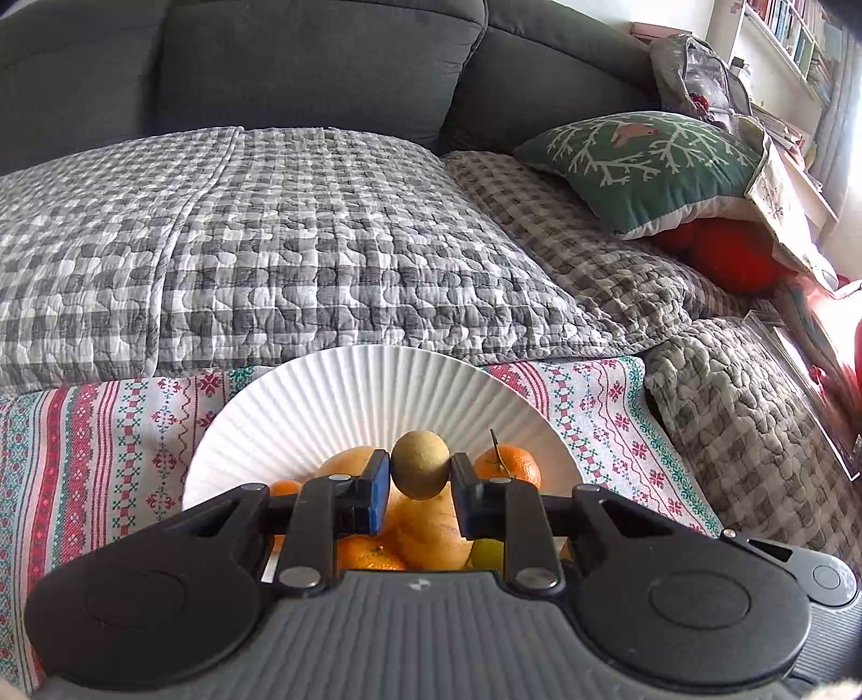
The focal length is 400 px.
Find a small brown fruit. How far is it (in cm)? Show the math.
Pixel: (419, 464)
Endpoints: (420, 430), (420, 500)
Size in pixels = 500 - 430 = 70 px
True size ≈ 2.7 cm
Depth = focal length · true size / size in pixels = 400 · 2.7 / 70 = 15.4 cm
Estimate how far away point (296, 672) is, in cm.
4.0
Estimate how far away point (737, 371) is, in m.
0.291
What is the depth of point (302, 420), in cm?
22.6
